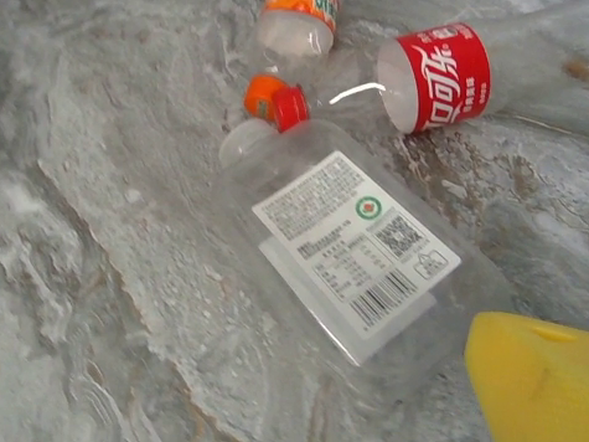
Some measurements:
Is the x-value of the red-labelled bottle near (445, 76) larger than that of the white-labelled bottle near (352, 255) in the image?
yes

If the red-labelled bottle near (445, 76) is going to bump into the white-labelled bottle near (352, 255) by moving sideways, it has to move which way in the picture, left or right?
left

